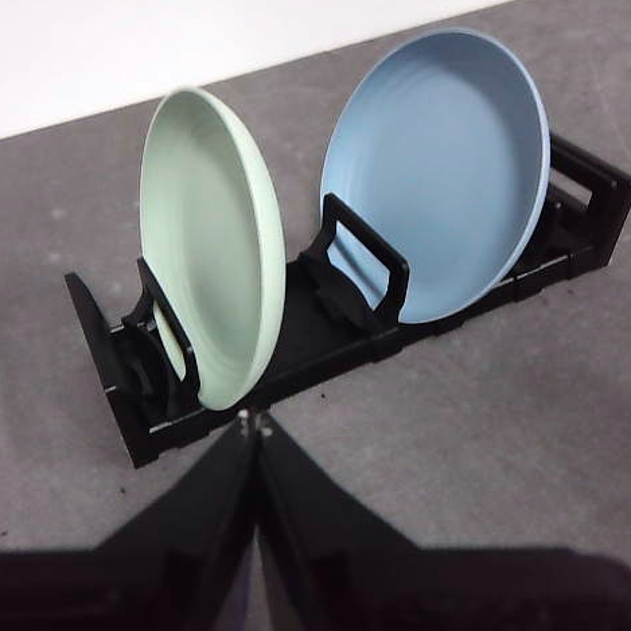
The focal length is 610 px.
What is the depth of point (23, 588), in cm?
5.3
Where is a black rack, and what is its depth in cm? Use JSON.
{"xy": [332, 334], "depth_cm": 46.0}
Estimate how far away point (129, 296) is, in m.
0.520
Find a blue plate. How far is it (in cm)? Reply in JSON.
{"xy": [437, 154], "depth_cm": 45.2}
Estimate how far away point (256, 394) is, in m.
0.410
